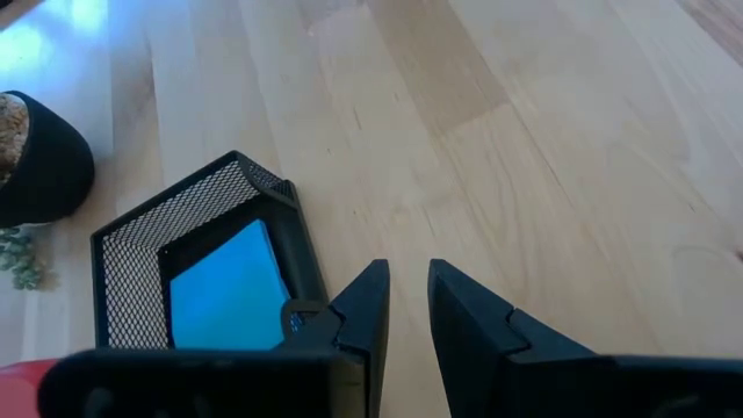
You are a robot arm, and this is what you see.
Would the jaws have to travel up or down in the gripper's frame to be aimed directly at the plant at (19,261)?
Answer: Down.
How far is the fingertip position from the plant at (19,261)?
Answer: 34.5 cm.
